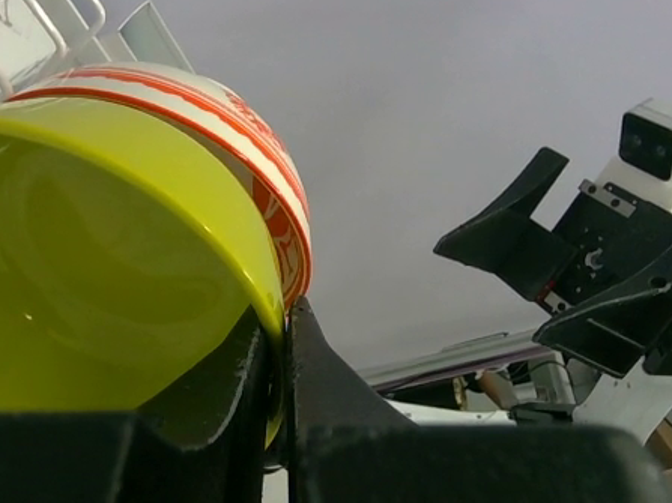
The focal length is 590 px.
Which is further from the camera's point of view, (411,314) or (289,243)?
(411,314)

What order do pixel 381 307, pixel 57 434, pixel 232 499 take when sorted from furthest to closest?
pixel 381 307 → pixel 232 499 → pixel 57 434

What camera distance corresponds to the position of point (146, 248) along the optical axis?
0.18m

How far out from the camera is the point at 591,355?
0.36 m

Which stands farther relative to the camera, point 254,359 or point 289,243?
point 289,243

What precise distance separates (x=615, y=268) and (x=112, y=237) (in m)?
0.34

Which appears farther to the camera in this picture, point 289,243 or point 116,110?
point 289,243

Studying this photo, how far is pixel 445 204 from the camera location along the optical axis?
2.705ft

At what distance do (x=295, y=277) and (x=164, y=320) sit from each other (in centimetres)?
4.5

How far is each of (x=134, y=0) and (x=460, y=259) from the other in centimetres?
50.7

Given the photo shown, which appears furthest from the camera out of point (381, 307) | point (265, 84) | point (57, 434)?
point (381, 307)

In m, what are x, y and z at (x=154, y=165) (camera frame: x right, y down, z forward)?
(-0.035, -0.016, 0.110)

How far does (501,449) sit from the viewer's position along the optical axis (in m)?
0.03

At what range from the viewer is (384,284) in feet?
3.02

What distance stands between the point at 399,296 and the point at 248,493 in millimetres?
850

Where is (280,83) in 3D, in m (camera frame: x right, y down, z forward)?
(-0.070, -0.210, 0.723)

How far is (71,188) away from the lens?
6.55 inches

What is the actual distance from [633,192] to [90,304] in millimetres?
368

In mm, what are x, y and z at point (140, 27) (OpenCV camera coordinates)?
(-102, -117, 296)

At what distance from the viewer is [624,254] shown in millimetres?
394

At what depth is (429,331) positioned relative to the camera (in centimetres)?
97.4

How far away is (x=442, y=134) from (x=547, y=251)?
1.193 feet

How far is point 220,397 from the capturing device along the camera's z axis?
0.09 m
